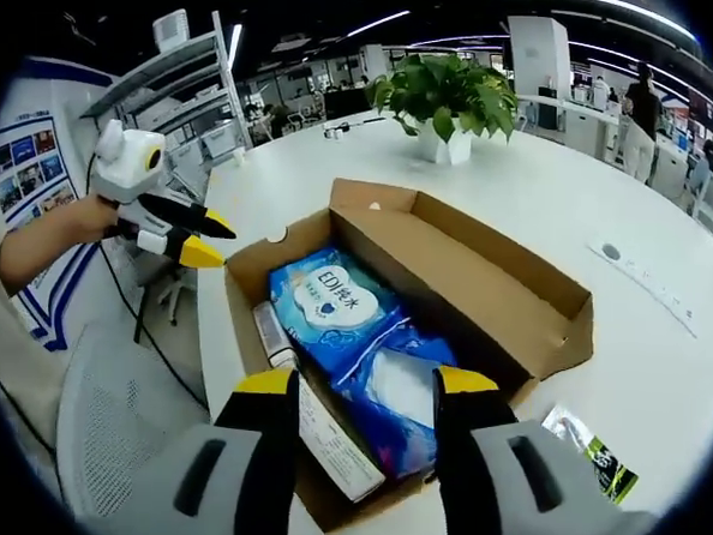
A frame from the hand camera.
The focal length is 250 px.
the spot at pixel [503, 319] depth value	17 cm
viewer distance to the spot at pixel [407, 362]	19 cm
measured depth of the spot at pixel [178, 275]	159 cm
the spot at pixel [263, 103] minus the spot at pixel [366, 227] depth	477 cm
camera distance the spot at pixel [233, 149] minus the spot at pixel [271, 350]	158 cm
true distance the spot at pixel [178, 275] to the spot at pixel [503, 319]	205 cm
